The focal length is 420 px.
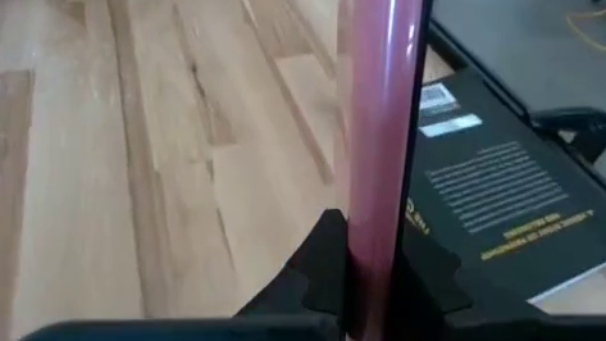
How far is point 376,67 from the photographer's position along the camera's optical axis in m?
0.062

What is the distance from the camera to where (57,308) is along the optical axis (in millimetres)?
250

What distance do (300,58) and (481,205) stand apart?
0.780ft

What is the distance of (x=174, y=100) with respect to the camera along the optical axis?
0.377 meters

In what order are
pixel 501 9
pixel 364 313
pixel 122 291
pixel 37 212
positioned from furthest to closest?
1. pixel 501 9
2. pixel 37 212
3. pixel 122 291
4. pixel 364 313

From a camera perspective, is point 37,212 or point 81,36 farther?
point 81,36

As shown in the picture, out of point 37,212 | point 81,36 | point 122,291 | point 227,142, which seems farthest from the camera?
point 81,36

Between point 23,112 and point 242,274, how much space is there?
0.240 m

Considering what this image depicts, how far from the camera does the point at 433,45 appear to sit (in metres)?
0.470

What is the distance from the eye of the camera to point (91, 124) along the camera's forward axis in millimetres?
349

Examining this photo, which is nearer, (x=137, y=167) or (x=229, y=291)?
(x=229, y=291)

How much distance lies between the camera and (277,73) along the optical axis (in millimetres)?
415

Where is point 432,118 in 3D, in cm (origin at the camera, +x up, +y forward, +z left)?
(4.6, 36.2, -11.5)

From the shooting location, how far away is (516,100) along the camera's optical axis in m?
0.383

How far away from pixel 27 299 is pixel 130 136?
0.139 metres

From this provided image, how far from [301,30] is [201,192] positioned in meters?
0.250

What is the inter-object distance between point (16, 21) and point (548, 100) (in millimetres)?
1999

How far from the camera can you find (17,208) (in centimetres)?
29.3

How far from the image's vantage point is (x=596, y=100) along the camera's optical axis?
185.6 centimetres

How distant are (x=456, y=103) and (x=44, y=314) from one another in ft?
1.149

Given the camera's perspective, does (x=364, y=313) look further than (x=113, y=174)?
No

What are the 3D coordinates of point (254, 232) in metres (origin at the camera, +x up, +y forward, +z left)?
(-0.043, 0.292, 0.033)

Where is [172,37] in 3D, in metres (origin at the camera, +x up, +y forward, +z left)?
(0.140, 0.441, 0.137)
